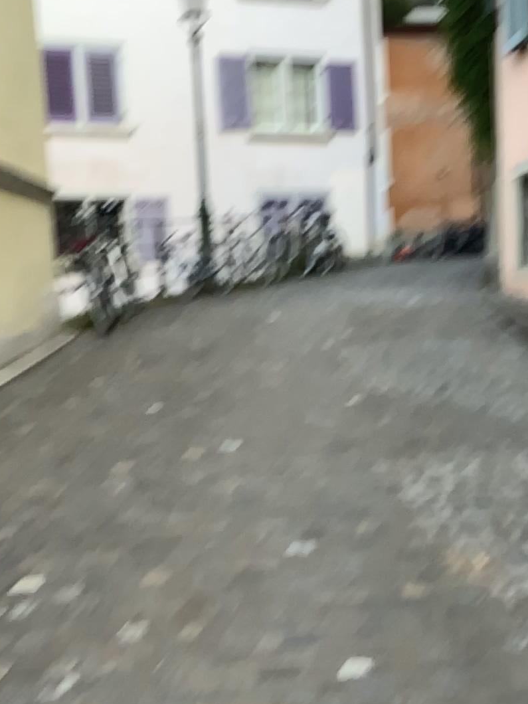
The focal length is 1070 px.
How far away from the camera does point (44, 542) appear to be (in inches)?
153

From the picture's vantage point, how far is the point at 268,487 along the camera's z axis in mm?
4583

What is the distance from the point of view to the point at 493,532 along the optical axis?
399cm

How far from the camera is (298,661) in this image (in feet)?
9.65

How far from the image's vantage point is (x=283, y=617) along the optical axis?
10.7ft

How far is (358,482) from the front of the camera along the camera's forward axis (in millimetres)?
4645
